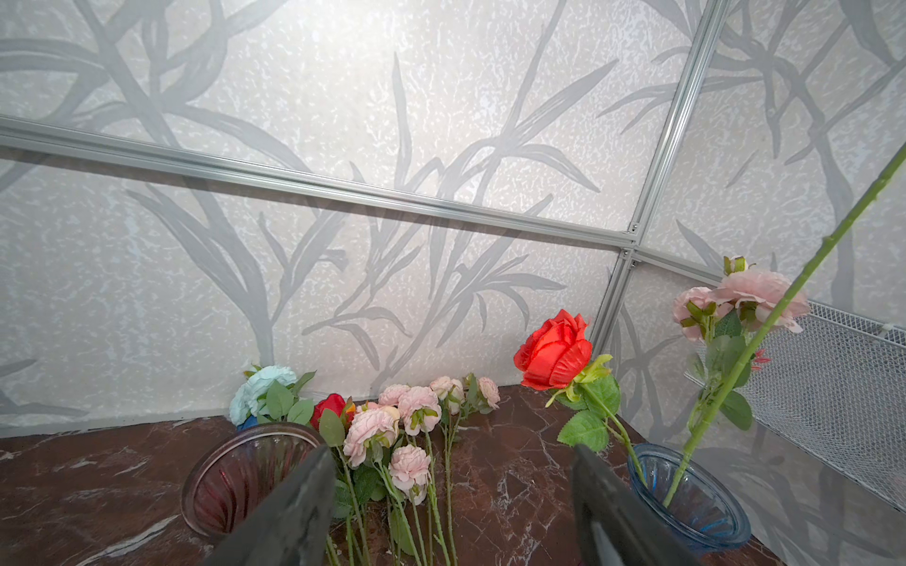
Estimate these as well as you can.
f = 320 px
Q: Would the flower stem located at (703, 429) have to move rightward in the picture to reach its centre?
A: no
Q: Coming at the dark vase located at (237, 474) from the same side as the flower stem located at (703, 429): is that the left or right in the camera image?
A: right
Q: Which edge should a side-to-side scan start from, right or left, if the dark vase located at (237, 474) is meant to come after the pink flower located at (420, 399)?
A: right
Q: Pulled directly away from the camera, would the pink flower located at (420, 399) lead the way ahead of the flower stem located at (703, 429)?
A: yes
